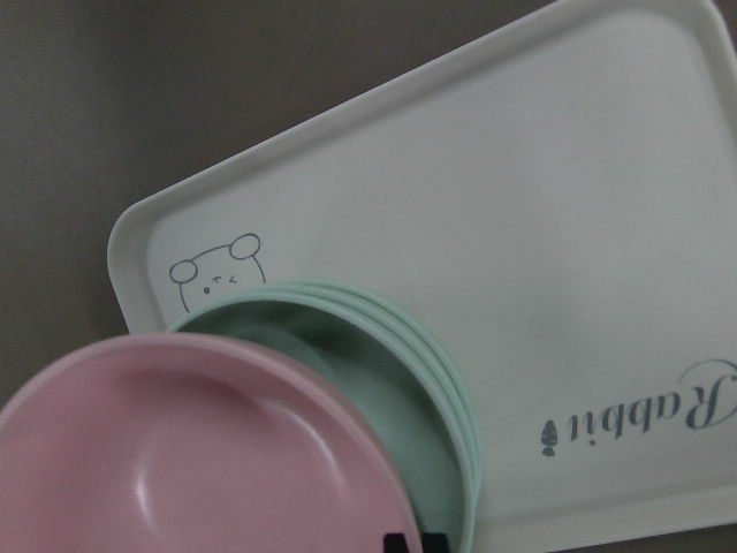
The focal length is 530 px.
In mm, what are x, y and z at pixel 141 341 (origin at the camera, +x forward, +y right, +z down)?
(187, -81, 24)

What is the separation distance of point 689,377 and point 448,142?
0.142 m

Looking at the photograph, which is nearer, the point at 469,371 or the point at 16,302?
the point at 469,371

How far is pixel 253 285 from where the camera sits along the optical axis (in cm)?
27.7

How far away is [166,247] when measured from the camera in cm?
29.1

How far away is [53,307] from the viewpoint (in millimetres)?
325

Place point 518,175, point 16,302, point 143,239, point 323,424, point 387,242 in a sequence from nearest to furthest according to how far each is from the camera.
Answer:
point 323,424 → point 518,175 → point 387,242 → point 143,239 → point 16,302

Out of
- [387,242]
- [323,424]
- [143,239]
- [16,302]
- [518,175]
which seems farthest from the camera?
[16,302]

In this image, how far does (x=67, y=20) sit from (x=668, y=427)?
1.209ft

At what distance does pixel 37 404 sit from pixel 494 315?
0.609ft

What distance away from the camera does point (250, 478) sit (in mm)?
206

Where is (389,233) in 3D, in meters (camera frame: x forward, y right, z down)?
(0.252, 0.009, -0.020)

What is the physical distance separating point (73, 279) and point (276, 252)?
13.9 cm

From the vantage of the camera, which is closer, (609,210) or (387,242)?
(609,210)

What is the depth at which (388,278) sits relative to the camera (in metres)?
0.255

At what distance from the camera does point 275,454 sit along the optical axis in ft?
0.675

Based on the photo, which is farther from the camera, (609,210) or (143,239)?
(143,239)

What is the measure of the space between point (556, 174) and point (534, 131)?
0.021 m

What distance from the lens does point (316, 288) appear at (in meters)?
0.262

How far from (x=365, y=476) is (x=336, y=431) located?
0.019 metres

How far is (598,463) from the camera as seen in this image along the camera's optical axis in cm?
23.6

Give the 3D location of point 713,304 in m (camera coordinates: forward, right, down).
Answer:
(0.215, 0.139, 0.012)

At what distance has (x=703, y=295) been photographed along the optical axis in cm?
21.6
